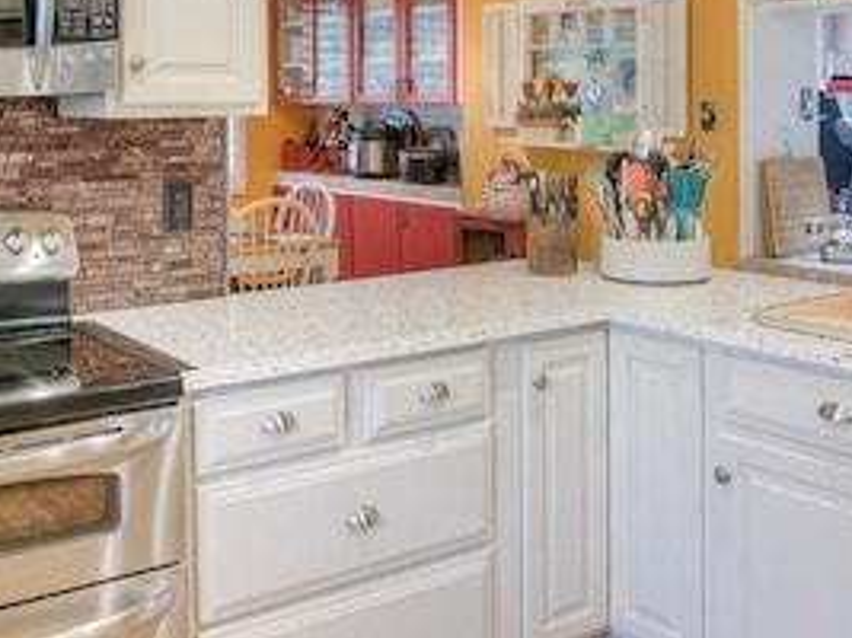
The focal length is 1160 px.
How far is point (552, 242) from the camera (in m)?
2.984
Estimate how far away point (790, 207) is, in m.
4.211
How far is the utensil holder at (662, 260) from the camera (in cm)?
287.9
